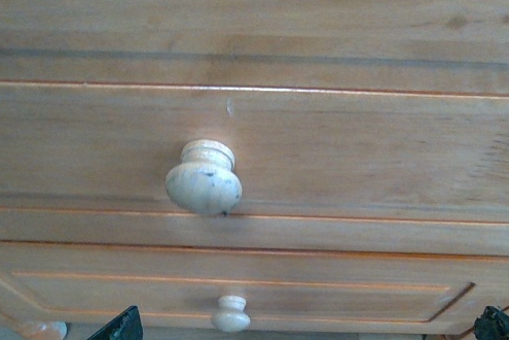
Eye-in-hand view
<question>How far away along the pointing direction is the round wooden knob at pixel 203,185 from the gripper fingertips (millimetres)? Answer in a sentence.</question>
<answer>It's 43 mm.</answer>
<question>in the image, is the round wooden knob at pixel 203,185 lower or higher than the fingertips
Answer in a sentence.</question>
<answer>The round wooden knob at pixel 203,185 is higher in the image.</answer>
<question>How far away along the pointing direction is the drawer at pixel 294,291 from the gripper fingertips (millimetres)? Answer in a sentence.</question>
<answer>It's 123 mm.</answer>
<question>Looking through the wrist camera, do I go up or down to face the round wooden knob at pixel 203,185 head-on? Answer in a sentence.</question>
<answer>Shift up.</answer>
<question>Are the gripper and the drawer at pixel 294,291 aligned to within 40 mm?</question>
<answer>No.</answer>
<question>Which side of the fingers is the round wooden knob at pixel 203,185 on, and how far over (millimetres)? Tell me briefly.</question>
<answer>Roughly 29 mm to the left.</answer>
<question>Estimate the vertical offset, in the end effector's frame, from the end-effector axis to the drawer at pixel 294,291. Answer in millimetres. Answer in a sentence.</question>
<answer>Move the gripper 93 mm down.</answer>
